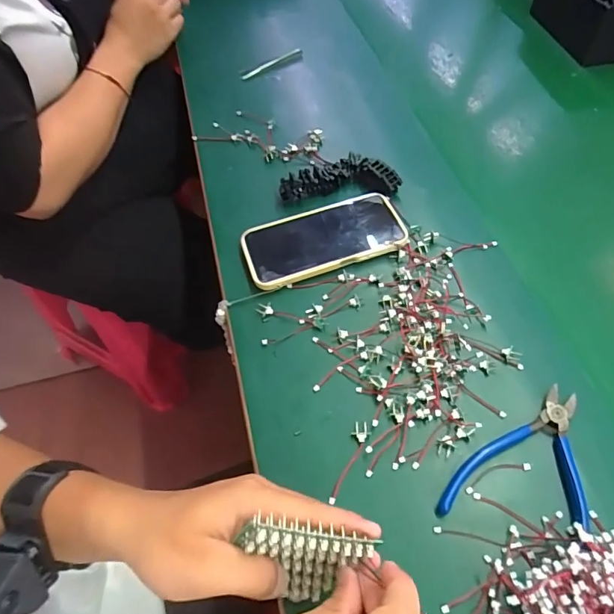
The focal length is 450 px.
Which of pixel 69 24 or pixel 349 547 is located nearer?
pixel 349 547

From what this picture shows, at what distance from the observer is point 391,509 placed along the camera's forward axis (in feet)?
1.163

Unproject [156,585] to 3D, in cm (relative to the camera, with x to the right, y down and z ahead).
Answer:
(-8.1, 15.2, 25.9)

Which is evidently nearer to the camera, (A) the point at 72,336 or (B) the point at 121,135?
(B) the point at 121,135

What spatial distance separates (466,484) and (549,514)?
0.203 feet

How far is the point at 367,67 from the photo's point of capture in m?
0.849

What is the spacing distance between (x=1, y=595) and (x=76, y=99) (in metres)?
0.537

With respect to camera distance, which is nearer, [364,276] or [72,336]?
[364,276]

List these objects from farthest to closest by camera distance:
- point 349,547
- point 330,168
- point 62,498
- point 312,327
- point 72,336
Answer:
1. point 72,336
2. point 330,168
3. point 312,327
4. point 62,498
5. point 349,547

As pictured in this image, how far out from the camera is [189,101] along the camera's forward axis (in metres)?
0.633

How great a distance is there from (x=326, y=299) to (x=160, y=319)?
0.359 m

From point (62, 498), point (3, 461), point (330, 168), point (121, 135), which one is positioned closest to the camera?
point (62, 498)

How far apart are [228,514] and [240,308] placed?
228mm

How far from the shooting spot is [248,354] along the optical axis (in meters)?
0.434

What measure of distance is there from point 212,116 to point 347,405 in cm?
44.6

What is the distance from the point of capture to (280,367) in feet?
1.386

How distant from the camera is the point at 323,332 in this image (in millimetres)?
438

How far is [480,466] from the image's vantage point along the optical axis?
0.362 m

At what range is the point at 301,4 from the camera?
839 millimetres

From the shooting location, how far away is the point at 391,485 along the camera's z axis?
1.186 feet

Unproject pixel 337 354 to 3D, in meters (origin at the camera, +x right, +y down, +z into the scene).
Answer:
(0.030, 0.043, 0.425)

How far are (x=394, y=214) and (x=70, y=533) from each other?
400mm

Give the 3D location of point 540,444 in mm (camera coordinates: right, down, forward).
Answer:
(191, 111, 367)
